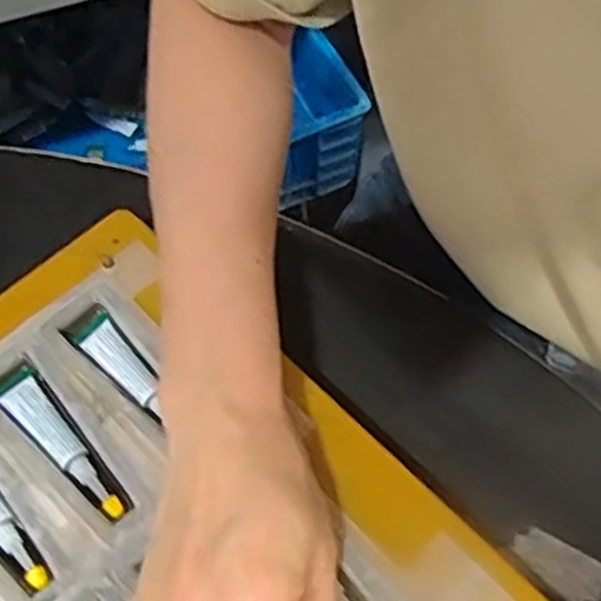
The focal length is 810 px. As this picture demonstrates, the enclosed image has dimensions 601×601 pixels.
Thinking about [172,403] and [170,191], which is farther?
[170,191]

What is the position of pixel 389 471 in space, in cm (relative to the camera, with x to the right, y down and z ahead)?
(3.9, 7.6, 35.8)

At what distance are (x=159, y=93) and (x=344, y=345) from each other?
164 mm

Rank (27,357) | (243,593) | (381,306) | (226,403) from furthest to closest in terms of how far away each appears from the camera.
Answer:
1. (381,306)
2. (27,357)
3. (226,403)
4. (243,593)

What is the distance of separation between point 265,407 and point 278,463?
2.2 centimetres

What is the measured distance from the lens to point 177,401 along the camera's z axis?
0.310 meters

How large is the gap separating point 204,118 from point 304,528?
0.597 ft

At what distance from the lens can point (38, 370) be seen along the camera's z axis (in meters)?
0.378

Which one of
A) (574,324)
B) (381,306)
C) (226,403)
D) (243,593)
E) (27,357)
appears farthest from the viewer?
(381,306)

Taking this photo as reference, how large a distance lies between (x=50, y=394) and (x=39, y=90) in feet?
2.102

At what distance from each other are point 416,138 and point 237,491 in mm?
161

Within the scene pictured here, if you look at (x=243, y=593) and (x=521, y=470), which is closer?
(x=243, y=593)

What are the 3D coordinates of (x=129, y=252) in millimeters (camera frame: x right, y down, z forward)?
(-85, -24, 405)

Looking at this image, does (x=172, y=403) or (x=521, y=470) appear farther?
(x=521, y=470)

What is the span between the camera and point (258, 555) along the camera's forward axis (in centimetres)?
27.3

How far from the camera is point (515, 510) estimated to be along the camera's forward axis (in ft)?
1.260

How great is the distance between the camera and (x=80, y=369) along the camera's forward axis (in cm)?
38.0

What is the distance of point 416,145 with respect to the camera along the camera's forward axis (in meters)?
0.344

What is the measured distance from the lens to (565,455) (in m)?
0.401

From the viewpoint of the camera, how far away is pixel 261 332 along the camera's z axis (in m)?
0.321

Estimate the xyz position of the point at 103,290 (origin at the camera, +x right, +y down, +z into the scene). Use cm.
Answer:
(-9.6, -0.5, 39.7)

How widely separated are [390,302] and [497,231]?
0.391 ft

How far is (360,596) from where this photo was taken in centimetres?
33.1
